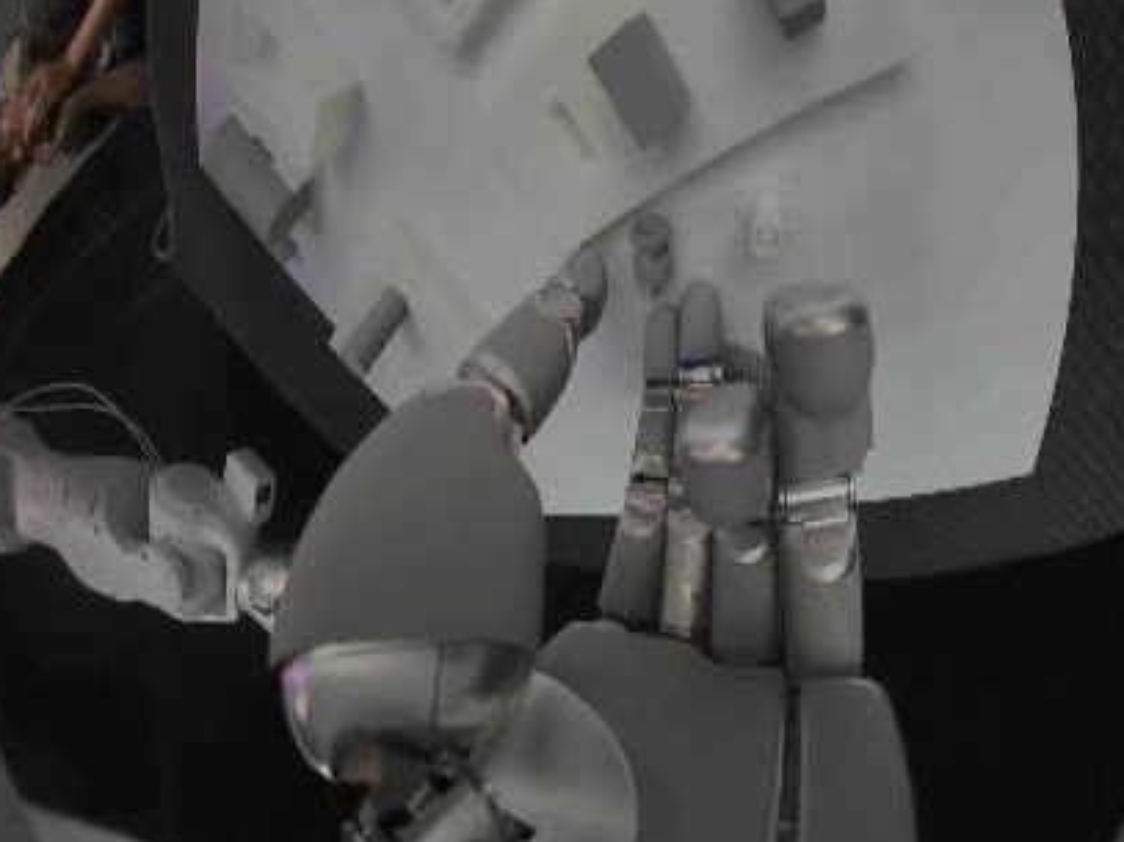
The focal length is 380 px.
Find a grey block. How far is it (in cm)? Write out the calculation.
Location: (633, 64)
Opposite edges: (616, 32), (670, 138)
Apparent size = sqrt((670 - 616)^2 + (138 - 32)^2) = 119 px
Real size ≈ 2.3 cm
Distance from the camera = focal length * real size / apparent size = 380 * 2.3 / 119 = 7.3 cm
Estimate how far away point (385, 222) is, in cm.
16.3
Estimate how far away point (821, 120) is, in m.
0.08
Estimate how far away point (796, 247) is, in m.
0.10
